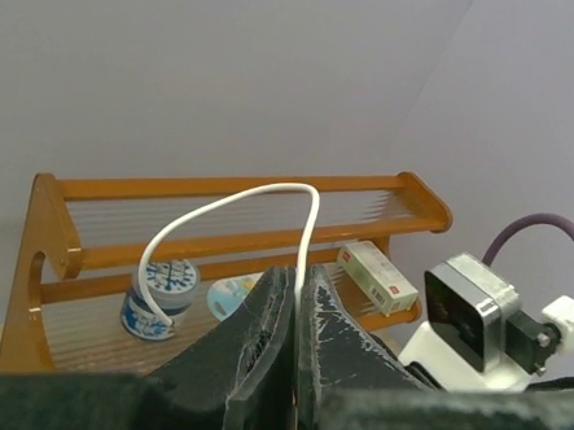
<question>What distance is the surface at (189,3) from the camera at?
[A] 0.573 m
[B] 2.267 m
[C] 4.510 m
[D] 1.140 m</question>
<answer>[A]</answer>
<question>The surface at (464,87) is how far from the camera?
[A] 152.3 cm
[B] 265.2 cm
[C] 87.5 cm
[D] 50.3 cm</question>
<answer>[C]</answer>
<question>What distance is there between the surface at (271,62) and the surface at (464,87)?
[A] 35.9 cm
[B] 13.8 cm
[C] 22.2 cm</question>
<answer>[A]</answer>
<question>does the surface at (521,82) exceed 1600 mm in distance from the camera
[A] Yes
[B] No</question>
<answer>[B]</answer>
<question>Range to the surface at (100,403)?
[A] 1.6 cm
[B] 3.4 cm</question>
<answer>[B]</answer>
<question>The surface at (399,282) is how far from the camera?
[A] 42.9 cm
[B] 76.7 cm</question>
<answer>[B]</answer>
